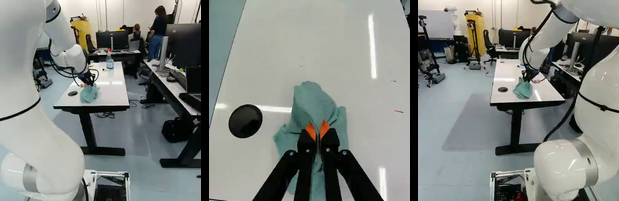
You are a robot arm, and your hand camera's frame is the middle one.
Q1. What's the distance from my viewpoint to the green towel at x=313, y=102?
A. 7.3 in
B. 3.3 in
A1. A

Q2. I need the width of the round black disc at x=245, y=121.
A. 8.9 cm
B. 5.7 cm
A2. A

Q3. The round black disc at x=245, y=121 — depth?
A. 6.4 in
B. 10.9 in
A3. B

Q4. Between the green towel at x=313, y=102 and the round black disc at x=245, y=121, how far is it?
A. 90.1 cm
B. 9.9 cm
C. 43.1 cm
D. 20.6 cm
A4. D

